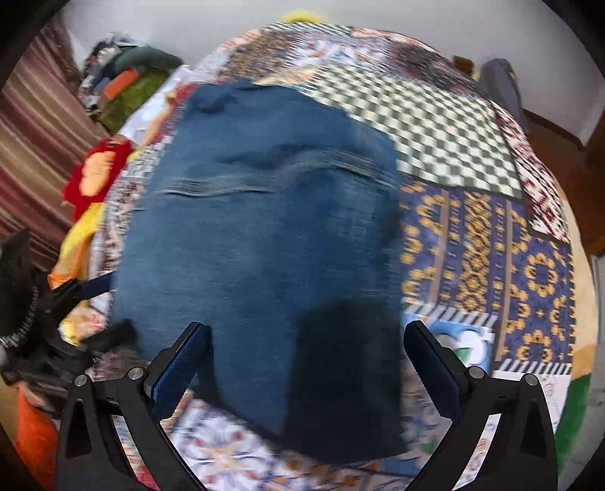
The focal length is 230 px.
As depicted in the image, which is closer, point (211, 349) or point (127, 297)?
point (211, 349)

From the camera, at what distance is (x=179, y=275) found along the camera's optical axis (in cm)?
12.0

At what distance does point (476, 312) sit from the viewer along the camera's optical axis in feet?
0.482

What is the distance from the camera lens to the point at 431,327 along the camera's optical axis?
15.8cm

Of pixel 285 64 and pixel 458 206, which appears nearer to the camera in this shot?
pixel 458 206

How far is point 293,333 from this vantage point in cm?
10.1

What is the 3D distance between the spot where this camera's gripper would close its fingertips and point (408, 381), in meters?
0.097

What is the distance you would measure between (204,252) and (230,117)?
0.386ft

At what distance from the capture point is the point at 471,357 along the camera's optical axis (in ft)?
0.440

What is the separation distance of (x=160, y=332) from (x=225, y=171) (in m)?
0.111

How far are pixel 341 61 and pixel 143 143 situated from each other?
1.627 ft

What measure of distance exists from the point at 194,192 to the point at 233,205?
0.114 ft

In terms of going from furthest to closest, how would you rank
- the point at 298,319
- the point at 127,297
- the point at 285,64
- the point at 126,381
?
the point at 285,64 → the point at 127,297 → the point at 298,319 → the point at 126,381

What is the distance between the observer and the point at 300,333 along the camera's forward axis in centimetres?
10.1

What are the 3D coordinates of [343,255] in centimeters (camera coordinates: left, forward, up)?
(-1.7, 10.5, 0.0)

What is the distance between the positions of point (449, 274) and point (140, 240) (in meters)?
0.243

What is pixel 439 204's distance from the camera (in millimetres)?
189

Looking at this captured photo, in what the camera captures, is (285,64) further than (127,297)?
Yes

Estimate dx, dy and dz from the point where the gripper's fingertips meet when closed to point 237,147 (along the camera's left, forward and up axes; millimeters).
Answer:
(48, 13, 111)

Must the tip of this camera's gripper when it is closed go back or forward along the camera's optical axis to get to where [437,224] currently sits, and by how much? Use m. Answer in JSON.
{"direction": "forward", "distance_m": 0.055}

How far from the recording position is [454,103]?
22.3cm

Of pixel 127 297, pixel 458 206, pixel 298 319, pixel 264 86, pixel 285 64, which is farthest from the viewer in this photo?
pixel 285 64

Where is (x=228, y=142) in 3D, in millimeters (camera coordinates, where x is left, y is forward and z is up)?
(56, 147, 81)

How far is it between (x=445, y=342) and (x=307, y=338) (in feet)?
0.408

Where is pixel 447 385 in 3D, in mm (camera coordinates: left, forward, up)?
(-50, 60, -46)

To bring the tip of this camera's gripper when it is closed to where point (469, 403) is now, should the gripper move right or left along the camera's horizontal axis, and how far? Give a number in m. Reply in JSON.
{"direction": "right", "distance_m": 0.048}

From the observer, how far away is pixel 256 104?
15.2 centimetres
